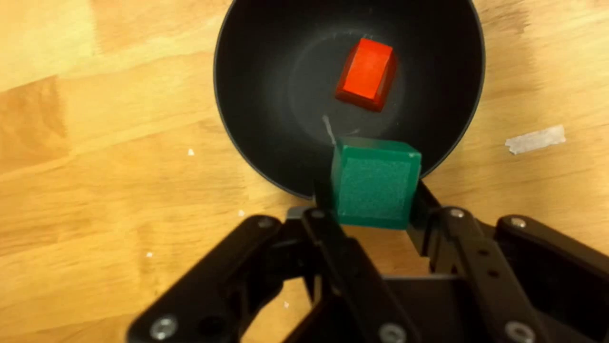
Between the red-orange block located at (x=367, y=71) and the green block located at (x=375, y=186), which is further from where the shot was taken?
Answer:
The red-orange block.
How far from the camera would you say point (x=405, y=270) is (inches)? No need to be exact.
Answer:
11 inches.
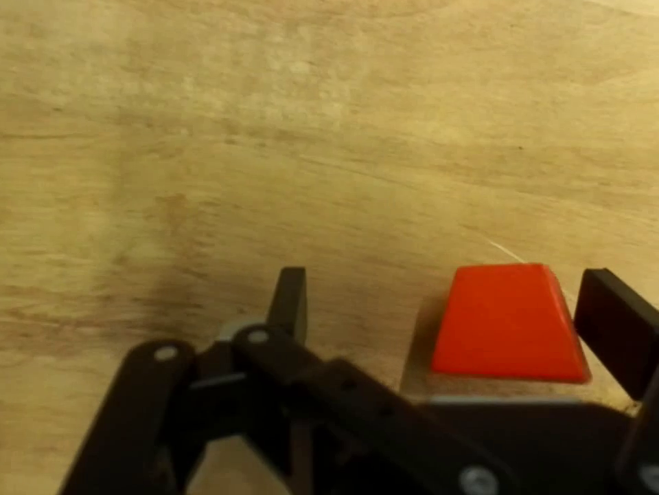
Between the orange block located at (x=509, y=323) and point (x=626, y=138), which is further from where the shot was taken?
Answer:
Point (x=626, y=138).
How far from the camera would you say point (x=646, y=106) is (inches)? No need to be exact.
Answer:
7 inches.
